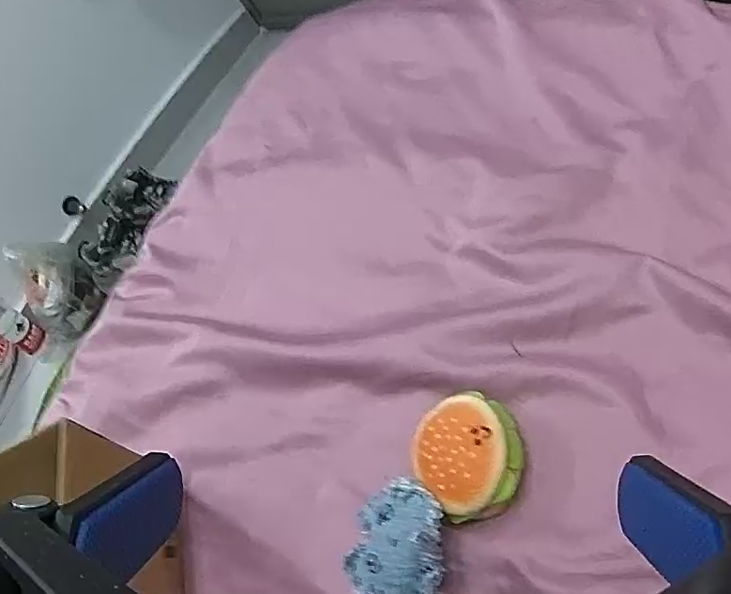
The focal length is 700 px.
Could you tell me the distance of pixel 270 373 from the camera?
0.42 m

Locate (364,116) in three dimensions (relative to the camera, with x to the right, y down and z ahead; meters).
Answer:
(-0.001, -0.130, 0.498)

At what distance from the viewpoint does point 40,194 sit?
138.6 centimetres

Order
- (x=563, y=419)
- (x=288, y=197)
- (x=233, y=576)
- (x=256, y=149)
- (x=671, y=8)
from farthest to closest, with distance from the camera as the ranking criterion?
(x=256, y=149) > (x=288, y=197) > (x=671, y=8) > (x=233, y=576) > (x=563, y=419)

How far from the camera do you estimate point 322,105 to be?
53.2 cm

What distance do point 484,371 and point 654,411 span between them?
90mm

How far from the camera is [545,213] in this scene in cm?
38.0

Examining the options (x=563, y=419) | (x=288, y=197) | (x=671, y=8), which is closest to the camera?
(x=563, y=419)

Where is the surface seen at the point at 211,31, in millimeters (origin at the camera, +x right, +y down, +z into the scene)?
(-377, -639, 1586)

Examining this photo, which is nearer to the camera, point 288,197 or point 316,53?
point 288,197

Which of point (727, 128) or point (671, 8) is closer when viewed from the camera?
point (727, 128)

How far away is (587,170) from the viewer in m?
0.38

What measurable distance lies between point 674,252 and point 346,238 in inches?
8.09

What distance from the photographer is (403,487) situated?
0.32 meters

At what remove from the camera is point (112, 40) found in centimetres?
140.2

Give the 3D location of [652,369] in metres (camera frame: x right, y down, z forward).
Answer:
(0.132, 0.034, 0.305)

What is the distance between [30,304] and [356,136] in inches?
42.56

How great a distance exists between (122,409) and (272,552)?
173 millimetres

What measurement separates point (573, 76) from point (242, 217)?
254 mm

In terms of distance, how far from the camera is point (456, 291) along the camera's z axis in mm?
385

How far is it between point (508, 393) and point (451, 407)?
0.03 meters

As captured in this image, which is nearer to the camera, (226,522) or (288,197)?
(226,522)

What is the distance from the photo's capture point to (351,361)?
39.0cm
